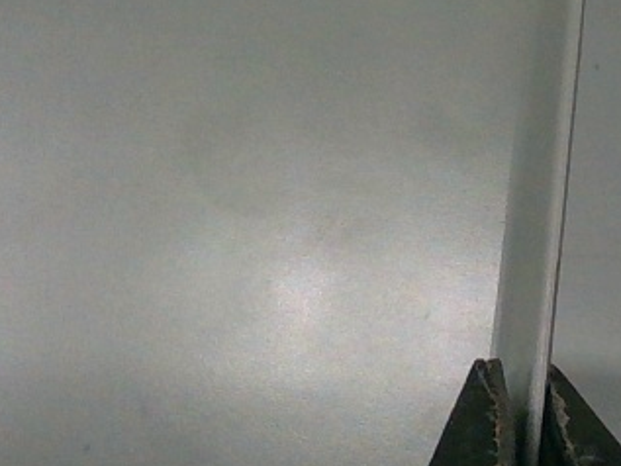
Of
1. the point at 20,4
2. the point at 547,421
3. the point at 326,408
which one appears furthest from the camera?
the point at 20,4

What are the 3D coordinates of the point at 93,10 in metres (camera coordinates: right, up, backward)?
(-0.040, 0.042, -0.155)

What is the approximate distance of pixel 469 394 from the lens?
0.088 meters

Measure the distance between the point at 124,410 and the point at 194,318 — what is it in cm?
1.6

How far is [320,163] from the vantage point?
0.126 m

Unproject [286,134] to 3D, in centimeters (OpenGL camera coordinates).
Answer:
(-0.3, 1.6, -12.9)

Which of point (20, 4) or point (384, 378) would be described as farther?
point (20, 4)

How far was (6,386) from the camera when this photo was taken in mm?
127

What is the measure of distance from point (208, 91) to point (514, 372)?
73 millimetres

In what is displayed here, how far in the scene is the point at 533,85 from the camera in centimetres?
12.4

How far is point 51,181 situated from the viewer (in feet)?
0.465

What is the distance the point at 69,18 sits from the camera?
0.156 meters

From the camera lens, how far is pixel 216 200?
12.8 centimetres

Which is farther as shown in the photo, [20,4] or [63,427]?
[20,4]

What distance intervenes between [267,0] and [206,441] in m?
0.076

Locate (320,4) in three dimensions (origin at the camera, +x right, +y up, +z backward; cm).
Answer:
(0.2, 4.0, -13.6)

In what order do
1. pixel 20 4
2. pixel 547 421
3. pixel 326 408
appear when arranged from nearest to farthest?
pixel 547 421 → pixel 326 408 → pixel 20 4

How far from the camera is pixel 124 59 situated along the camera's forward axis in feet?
0.482

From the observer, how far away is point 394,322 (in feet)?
0.400

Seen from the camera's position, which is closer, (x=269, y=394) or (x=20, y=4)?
(x=269, y=394)

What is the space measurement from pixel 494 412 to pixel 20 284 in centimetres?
8.6

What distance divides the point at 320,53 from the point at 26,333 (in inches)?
2.55
